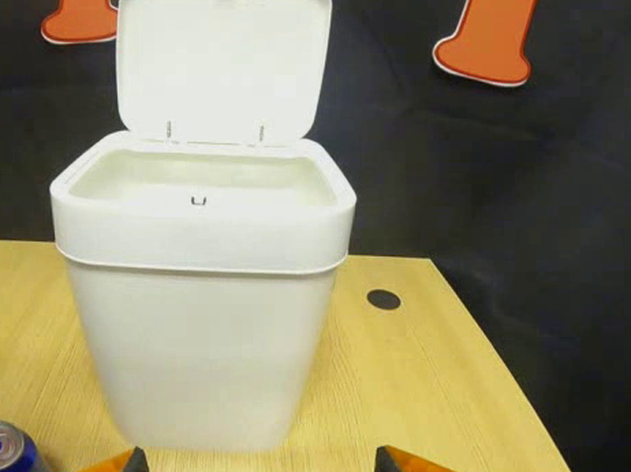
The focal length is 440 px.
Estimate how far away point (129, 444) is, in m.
0.39
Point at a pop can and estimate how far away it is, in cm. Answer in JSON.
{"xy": [0, 453], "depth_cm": 25.2}
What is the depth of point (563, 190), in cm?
56.2
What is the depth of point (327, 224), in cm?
25.3
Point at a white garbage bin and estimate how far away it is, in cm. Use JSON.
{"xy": [182, 183], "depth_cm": 40.8}
